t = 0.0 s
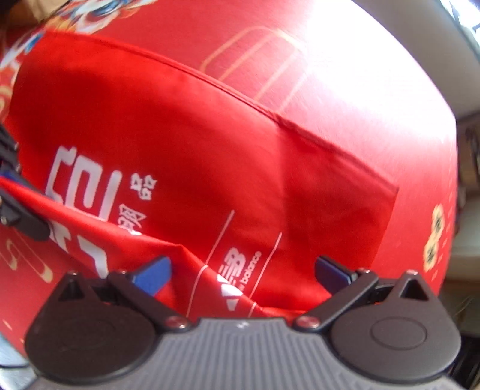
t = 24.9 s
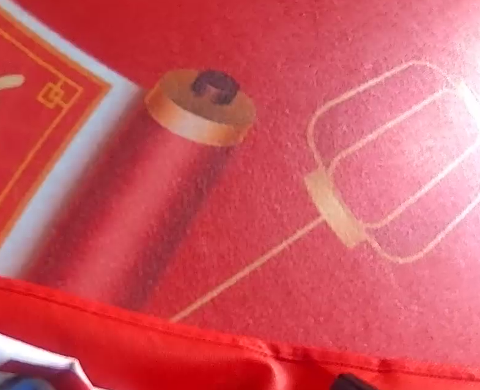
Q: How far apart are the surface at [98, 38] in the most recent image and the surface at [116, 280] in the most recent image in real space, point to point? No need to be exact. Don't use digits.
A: four inches
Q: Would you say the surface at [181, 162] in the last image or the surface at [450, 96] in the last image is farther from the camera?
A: the surface at [450, 96] in the last image
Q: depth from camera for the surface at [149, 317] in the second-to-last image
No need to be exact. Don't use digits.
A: two inches
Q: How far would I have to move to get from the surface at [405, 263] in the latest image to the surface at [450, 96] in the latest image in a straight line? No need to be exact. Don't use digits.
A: five inches
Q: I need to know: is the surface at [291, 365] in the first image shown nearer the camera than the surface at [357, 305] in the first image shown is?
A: yes
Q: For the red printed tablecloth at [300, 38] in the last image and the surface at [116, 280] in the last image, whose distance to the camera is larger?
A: the red printed tablecloth at [300, 38] in the last image
